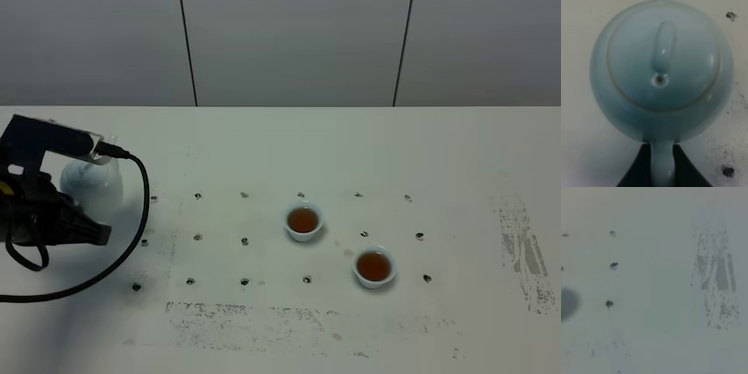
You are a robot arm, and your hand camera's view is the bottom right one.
Measured from the camera, point (632, 245) sits behind point (661, 312) by 3.4 inches.
The photo places point (578, 362) at a depth of 16.6 inches.
Point (702, 199) sits 23.5 inches from the camera.
